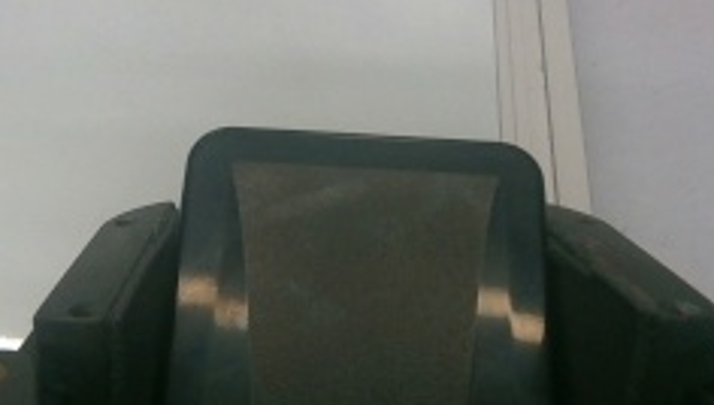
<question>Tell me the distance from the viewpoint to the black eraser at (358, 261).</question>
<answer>Around 3.2 in.</answer>
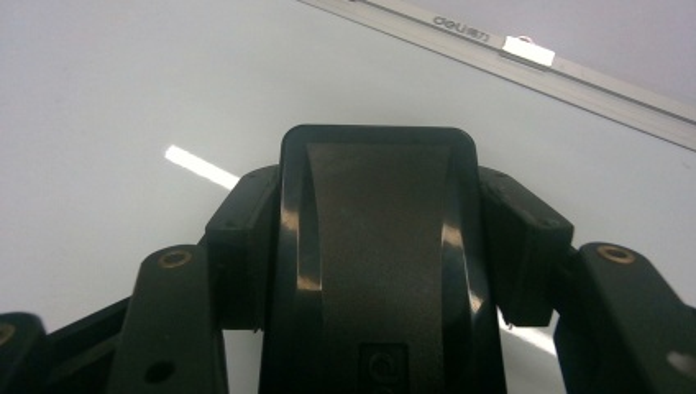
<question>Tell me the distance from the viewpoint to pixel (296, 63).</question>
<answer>Around 5.4 in.</answer>
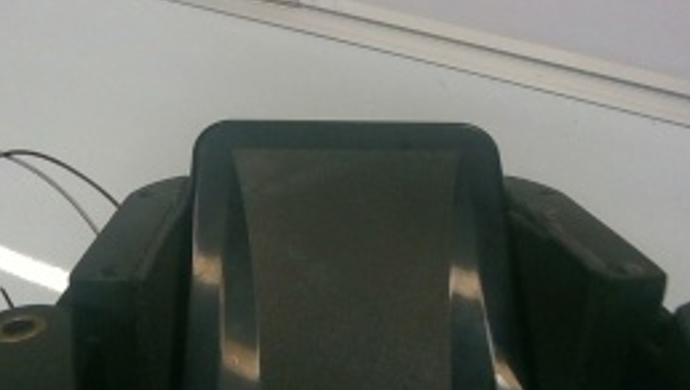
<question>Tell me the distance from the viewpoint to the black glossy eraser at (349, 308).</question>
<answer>Around 3.1 in.</answer>
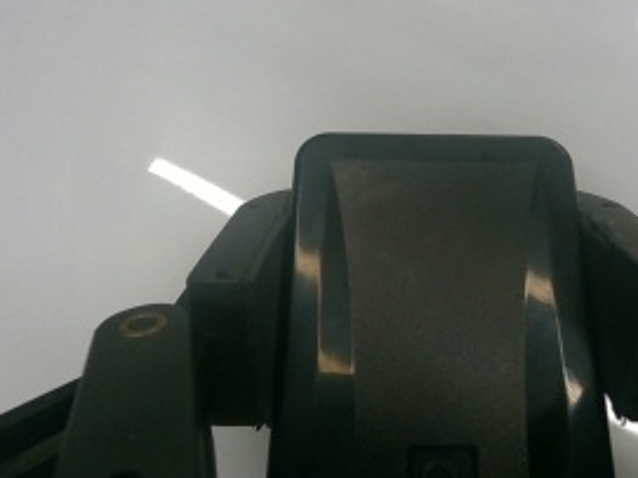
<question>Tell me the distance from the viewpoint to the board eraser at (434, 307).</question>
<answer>Around 2.9 in.</answer>
